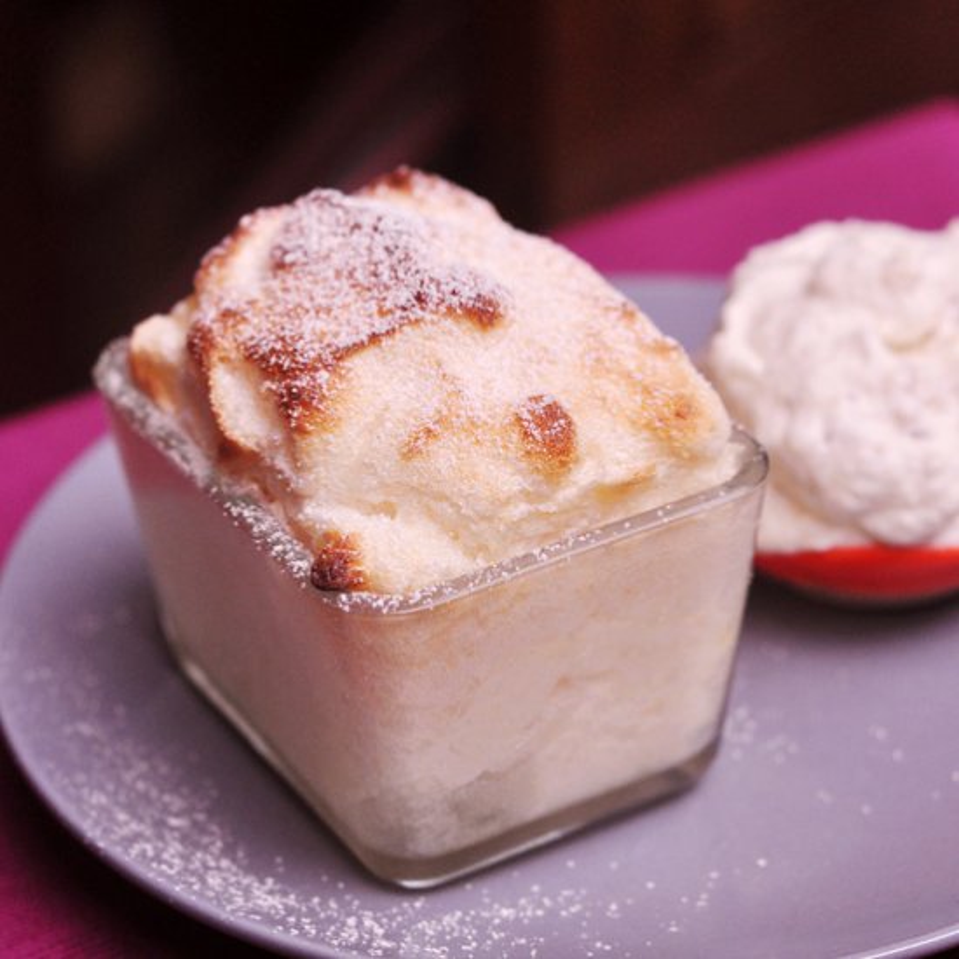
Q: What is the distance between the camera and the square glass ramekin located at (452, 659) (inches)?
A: The square glass ramekin located at (452, 659) sits about 13 in away.
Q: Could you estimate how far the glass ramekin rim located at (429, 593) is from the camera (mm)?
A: Around 333 mm.
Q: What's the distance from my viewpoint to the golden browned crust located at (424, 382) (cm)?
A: The golden browned crust located at (424, 382) sits about 35 cm away.
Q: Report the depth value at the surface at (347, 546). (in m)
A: The surface at (347, 546) sits about 0.34 m away.
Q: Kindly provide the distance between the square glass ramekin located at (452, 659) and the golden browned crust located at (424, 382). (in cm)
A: They're about 4 cm apart.
